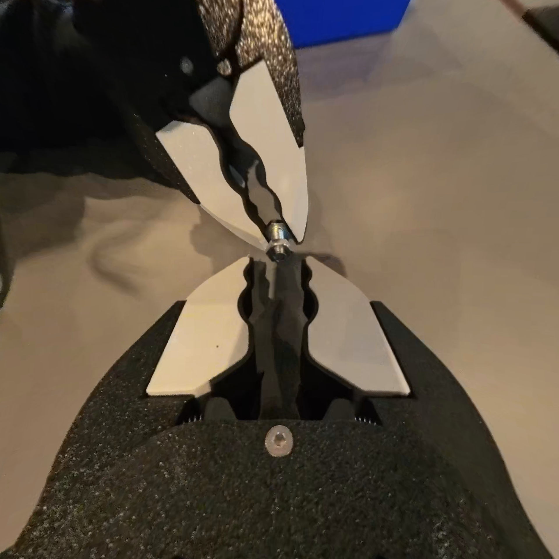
> Find the distance between the spot at pixel column 532, row 466 and the camera.
12.6 cm
> depth from camera for the spot at pixel column 30, row 22
14.3 cm
> farther from camera: the spot at pixel column 11, row 302 or the spot at pixel column 385, row 62?
The spot at pixel column 385, row 62
